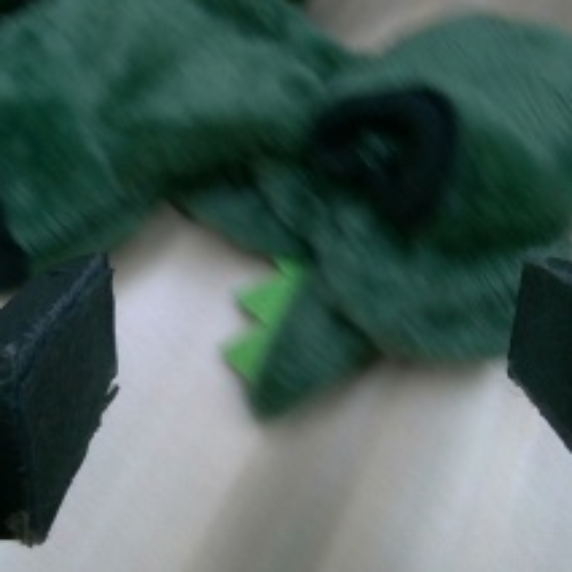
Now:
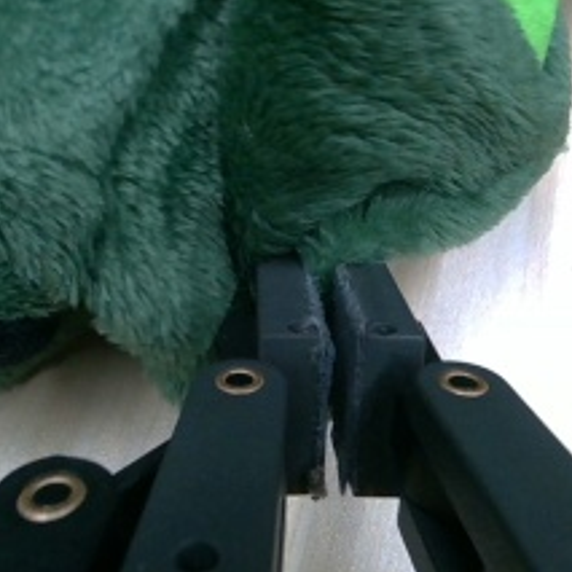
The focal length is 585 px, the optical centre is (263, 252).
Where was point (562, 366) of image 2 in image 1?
hidden
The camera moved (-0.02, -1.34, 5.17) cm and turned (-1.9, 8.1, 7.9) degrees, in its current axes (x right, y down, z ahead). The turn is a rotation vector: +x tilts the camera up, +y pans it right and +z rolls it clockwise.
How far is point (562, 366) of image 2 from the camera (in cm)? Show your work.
Same point in image 1: hidden, so can't triangulate
Depth ≈ 12.6 cm
